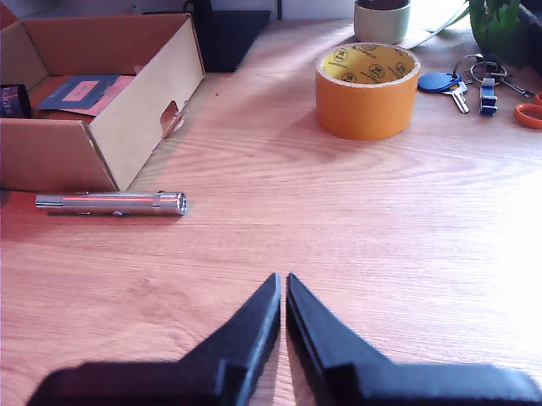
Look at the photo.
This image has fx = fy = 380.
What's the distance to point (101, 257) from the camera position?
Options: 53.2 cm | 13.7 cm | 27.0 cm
27.0 cm

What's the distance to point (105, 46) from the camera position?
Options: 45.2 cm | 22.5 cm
45.2 cm

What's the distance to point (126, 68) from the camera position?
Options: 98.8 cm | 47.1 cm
47.1 cm

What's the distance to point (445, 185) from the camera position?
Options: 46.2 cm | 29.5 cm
29.5 cm

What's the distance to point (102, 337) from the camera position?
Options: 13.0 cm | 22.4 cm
22.4 cm

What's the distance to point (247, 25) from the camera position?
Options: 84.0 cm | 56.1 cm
56.1 cm

